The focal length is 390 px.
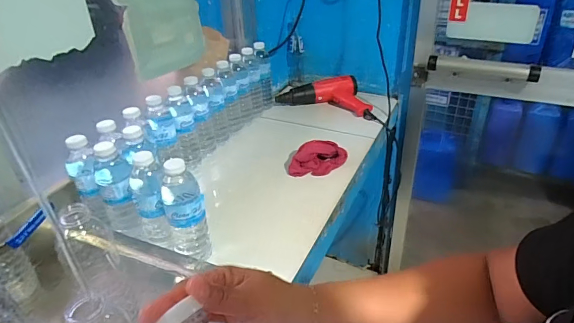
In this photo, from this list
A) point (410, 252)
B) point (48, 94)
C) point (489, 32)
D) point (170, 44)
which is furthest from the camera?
point (410, 252)

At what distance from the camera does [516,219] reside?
201.7 centimetres

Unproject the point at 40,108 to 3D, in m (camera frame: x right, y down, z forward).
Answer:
(-0.402, -0.088, 0.666)

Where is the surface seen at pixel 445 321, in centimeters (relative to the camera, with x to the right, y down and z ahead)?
(14.9, 15.0, 35.0)

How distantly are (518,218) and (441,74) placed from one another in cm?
136.1

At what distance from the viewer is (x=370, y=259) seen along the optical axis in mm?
1683

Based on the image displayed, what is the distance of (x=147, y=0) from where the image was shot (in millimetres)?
805

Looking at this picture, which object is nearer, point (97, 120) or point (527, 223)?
point (97, 120)

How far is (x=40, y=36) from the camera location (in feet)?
2.156

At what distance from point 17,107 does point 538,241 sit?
28.54 inches

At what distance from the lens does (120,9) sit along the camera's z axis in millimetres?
770

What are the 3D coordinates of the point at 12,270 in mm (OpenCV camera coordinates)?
(-394, 157, 591)

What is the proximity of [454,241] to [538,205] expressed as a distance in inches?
21.96

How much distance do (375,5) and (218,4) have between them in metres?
0.490

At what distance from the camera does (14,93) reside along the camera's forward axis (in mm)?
627

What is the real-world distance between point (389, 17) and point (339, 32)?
18.1 cm

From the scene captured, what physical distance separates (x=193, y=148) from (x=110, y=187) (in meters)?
0.314

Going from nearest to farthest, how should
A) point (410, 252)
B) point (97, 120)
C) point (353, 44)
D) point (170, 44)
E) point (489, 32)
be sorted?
point (97, 120)
point (170, 44)
point (489, 32)
point (353, 44)
point (410, 252)

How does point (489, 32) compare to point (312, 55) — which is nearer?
point (489, 32)

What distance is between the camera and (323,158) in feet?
3.074

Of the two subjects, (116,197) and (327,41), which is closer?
(116,197)

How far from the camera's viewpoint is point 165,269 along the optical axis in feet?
2.130

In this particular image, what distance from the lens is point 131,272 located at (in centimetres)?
60.6
